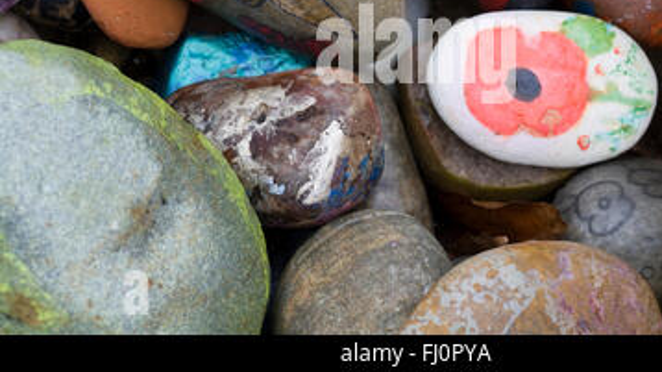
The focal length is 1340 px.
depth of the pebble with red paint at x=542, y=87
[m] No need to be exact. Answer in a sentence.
The camera sees the pebble with red paint at x=542, y=87 at a depth of 0.41 metres.

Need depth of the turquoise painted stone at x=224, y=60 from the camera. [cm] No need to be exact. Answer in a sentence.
Along the camera's viewing axis, the turquoise painted stone at x=224, y=60 is 42 centimetres out.

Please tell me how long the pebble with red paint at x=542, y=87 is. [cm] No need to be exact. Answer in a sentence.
At its longest, the pebble with red paint at x=542, y=87 measures roughly 7 centimetres.

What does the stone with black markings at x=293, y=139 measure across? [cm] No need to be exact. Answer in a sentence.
In reality, the stone with black markings at x=293, y=139 is 5 centimetres wide.

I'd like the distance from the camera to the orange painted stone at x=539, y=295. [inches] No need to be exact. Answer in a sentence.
The camera is separated from the orange painted stone at x=539, y=295 by 14 inches.

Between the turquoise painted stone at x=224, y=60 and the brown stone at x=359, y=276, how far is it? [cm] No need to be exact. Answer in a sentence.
distance from the brown stone at x=359, y=276 to the turquoise painted stone at x=224, y=60 is roughly 9 centimetres

